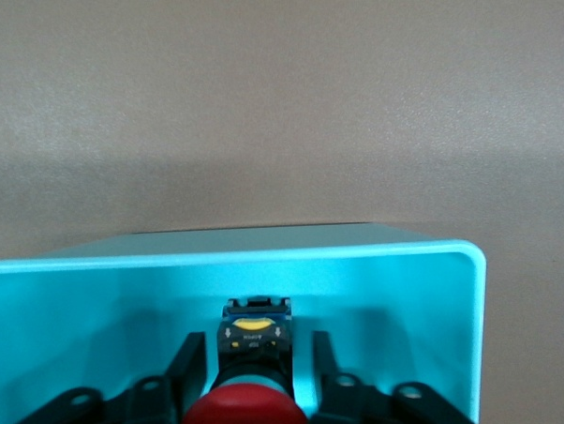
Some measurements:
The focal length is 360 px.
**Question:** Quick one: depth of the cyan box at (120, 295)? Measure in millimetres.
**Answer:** About 170 millimetres.

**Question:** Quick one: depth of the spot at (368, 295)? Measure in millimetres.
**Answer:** About 173 millimetres.

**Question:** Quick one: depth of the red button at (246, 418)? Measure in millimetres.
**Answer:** About 94 millimetres.

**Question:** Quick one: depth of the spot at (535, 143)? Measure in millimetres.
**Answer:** About 167 millimetres.

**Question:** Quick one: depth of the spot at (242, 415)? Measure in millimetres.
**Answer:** About 95 millimetres.

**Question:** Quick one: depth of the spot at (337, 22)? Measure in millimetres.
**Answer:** About 158 millimetres.

